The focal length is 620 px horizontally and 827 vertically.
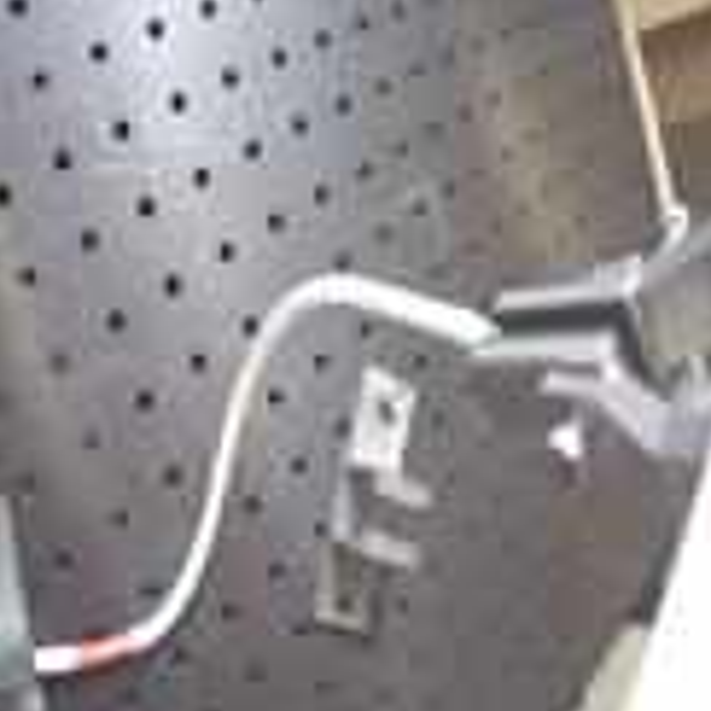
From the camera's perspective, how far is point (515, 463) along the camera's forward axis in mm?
334

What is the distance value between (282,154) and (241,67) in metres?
0.034

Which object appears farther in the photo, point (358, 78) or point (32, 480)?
point (358, 78)

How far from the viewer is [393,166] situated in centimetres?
28.9

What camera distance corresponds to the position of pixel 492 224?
1.068 ft

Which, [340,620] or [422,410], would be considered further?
[422,410]

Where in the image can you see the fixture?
(370,492)

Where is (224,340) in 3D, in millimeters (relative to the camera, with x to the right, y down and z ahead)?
(-52, -4, 241)

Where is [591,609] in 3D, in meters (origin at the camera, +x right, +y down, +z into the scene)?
(0.159, 0.128, 0.379)

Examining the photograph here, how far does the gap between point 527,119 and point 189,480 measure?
24.7 cm

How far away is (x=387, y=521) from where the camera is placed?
28.0cm

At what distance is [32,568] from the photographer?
0.642 ft

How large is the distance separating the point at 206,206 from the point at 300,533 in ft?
0.360

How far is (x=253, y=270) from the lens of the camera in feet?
0.814

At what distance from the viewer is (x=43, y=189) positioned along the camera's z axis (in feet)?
0.656

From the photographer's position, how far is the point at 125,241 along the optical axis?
0.218m

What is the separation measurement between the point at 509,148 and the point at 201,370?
0.199 m

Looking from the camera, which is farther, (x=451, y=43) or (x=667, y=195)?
(x=667, y=195)
